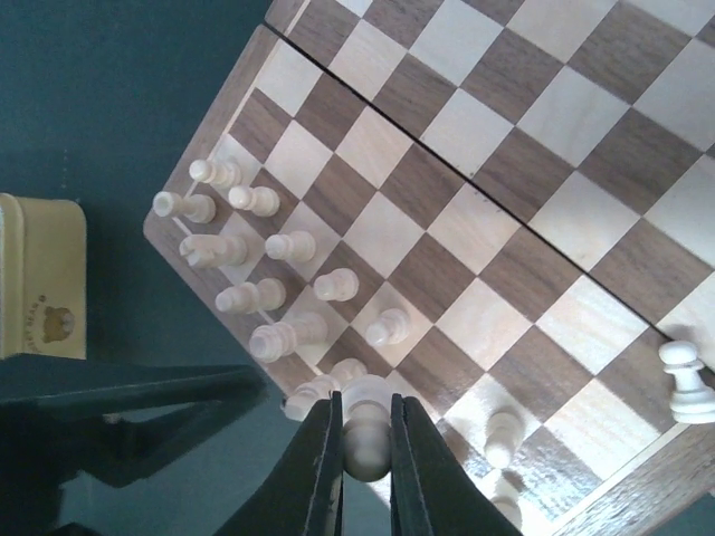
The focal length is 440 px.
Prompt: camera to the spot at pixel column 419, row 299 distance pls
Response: Approx. 7.9 inches.

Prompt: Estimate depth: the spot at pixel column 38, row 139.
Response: Approx. 13.7 inches.

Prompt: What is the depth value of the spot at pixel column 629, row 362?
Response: Approx. 6.6 inches.

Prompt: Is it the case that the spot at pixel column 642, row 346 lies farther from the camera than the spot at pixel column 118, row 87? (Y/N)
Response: N.

